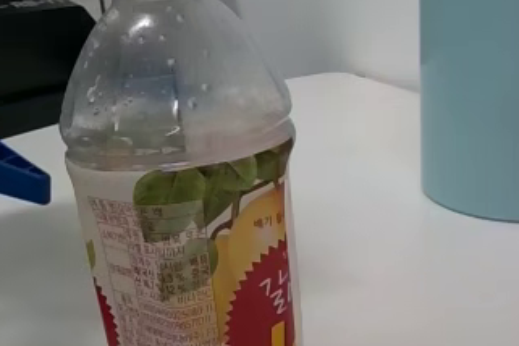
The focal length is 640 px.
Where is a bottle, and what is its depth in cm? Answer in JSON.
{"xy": [177, 159], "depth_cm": 15.9}
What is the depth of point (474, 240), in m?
0.419
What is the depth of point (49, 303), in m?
0.391
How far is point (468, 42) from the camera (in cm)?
40.5
